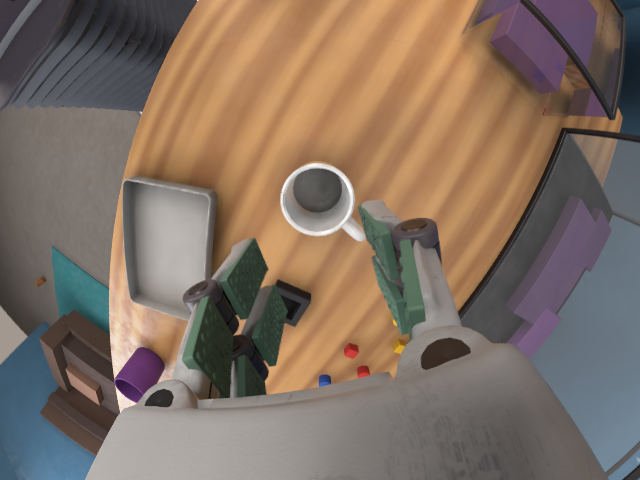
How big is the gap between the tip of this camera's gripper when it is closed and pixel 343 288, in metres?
0.240

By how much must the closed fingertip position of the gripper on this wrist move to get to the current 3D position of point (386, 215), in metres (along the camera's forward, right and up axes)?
(-0.025, 0.027, 0.028)

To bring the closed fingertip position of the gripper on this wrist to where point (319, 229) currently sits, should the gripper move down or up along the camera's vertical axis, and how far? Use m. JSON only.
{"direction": "up", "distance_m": 0.029}

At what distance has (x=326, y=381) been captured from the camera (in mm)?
409

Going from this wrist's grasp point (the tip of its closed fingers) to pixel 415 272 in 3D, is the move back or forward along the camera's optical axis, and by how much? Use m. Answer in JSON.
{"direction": "back", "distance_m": 0.067}

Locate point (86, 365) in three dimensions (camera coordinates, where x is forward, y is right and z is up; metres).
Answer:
(1.188, -1.677, -0.901)

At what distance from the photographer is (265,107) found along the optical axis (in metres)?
0.276

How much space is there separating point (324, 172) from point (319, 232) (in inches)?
3.31

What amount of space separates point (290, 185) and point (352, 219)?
83mm

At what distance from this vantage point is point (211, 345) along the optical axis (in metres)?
0.068

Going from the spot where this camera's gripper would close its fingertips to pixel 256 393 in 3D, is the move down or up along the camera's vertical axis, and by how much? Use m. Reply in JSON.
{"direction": "down", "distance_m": 0.040}

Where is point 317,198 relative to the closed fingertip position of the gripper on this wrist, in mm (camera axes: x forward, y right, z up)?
(182, -3, 68)

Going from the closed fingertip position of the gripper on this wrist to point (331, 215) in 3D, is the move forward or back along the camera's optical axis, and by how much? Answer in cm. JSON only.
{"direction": "forward", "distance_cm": 16.3}

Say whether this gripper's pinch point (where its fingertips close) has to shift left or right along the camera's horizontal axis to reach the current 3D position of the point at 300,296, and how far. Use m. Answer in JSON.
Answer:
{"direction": "left", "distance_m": 0.026}

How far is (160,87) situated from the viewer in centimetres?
25.7

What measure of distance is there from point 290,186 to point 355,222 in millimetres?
86

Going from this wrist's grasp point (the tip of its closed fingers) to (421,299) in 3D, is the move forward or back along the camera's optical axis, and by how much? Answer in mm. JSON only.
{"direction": "back", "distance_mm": 77}

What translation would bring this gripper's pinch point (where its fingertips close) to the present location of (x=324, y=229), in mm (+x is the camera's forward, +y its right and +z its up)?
(131, 4, 29)

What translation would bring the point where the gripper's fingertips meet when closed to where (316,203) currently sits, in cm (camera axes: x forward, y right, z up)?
(18.4, -0.4, 6.2)

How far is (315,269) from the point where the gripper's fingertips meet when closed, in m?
0.223
